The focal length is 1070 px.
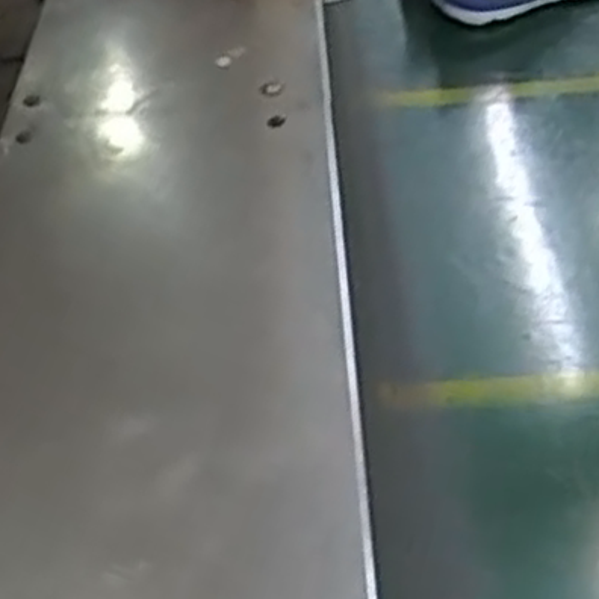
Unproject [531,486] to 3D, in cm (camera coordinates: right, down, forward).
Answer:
(13.3, 10.7, 60.8)

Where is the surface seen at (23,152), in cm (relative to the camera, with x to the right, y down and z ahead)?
(-22.0, -11.8, 86.1)

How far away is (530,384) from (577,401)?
0.101 feet

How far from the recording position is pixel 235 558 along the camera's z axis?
0.54 metres

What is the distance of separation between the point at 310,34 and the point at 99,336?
0.32 meters

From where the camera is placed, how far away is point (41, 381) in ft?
2.32

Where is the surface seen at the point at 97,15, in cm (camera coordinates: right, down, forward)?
(-18.5, -26.0, 98.3)

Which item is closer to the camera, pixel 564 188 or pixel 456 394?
pixel 456 394

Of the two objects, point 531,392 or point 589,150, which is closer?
point 531,392

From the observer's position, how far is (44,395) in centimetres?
69.1

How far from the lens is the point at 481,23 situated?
98.8cm

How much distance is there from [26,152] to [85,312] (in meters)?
0.16

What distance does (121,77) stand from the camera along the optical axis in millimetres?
954

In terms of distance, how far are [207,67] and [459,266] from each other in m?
0.31

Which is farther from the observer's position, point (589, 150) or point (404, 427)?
point (589, 150)

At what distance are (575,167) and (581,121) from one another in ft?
0.18

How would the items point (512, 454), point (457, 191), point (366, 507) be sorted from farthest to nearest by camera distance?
point (457, 191), point (512, 454), point (366, 507)

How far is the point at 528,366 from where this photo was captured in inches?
26.41

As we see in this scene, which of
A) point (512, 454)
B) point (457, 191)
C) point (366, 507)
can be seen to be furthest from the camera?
point (457, 191)

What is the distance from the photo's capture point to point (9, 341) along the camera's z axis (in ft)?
2.42

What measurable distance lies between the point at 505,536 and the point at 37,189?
0.48 metres

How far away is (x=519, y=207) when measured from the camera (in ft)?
2.58

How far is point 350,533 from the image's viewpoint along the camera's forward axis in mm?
533
